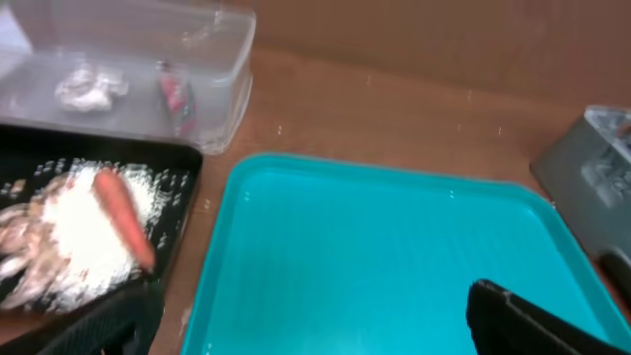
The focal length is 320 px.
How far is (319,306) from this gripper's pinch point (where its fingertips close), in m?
0.21

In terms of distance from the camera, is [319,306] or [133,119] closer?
[319,306]

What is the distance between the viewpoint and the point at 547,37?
559 millimetres

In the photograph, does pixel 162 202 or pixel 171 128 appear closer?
pixel 162 202

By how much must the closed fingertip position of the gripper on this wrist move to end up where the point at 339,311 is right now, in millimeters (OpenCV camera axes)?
(22, 86, 193)

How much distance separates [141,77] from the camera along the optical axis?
33.9 cm

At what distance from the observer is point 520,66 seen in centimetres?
59.8

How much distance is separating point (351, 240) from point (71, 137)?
0.32m

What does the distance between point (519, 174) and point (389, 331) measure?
332 millimetres

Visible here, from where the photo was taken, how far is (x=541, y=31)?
551 millimetres

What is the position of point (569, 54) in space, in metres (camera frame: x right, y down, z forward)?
(0.461, -0.226, 0.577)

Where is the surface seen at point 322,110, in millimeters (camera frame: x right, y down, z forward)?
(10, -105, 500)

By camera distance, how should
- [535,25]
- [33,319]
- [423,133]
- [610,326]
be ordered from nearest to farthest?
[33,319] < [610,326] < [423,133] < [535,25]

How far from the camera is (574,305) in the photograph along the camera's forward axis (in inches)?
13.00

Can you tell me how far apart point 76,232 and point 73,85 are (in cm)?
17.6

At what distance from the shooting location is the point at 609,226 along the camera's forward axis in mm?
365

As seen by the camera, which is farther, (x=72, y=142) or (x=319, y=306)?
(x=72, y=142)

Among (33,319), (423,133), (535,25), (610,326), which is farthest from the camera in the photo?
(535,25)

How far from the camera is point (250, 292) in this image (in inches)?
11.32

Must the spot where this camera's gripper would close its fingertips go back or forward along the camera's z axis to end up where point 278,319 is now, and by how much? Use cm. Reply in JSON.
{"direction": "forward", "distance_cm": 17.9}

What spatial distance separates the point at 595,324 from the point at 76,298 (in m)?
0.48

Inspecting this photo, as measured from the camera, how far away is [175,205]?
1.102 ft

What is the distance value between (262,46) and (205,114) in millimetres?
310

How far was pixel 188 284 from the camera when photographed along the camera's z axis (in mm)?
286

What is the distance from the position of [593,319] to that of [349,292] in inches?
9.95

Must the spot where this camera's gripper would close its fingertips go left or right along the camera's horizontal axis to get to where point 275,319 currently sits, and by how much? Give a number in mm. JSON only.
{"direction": "left", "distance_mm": 34}

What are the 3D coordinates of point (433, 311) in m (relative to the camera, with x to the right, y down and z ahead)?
(0.111, 0.126, 0.302)
